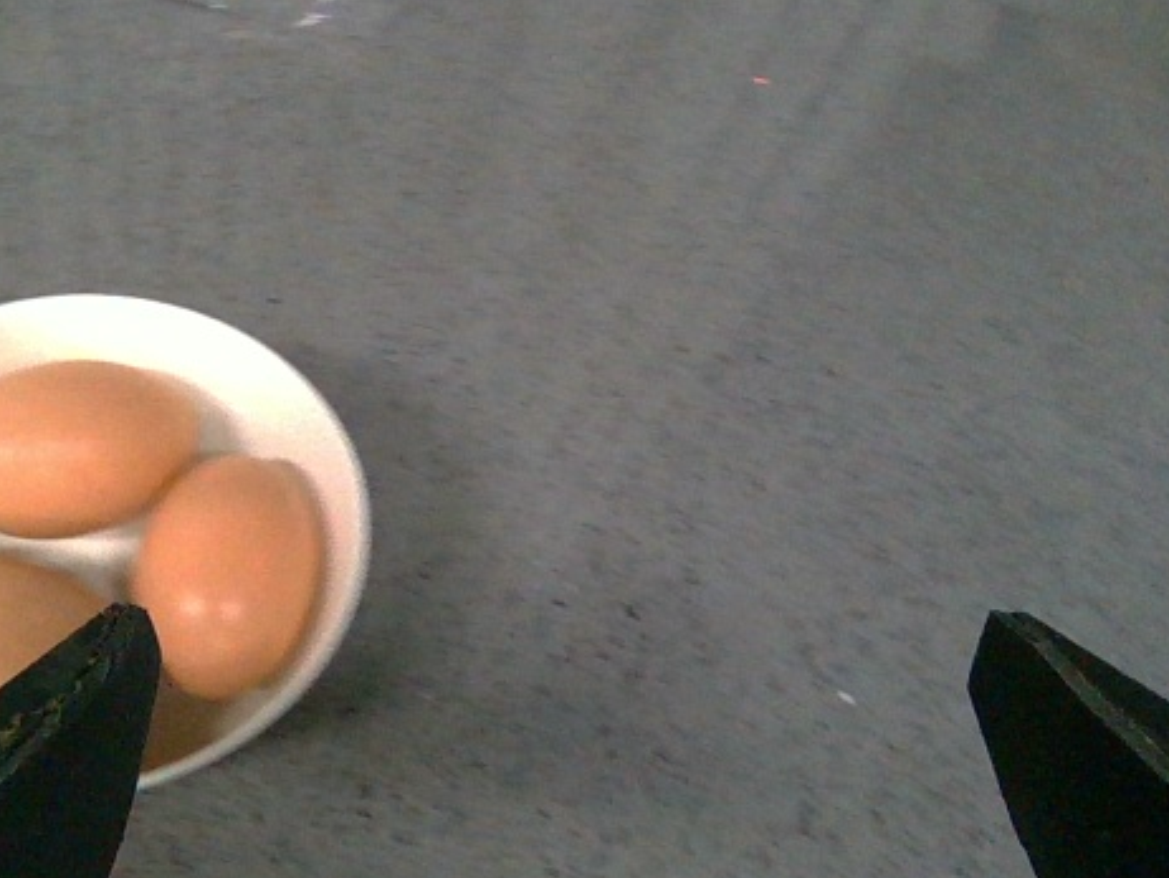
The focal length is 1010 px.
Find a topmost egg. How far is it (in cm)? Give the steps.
Position in the image: (61, 449)
Opposite edges: (67, 360), (67, 535)
Size in the image = 535 - 360 = 175 px
Actual size ~ 4.1 cm
Distance = focal length * actual size / size in the image = 1010 * 4.1 / 175 = 23.7 cm
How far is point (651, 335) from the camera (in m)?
0.34
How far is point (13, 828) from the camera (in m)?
0.07
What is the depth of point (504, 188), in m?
0.37
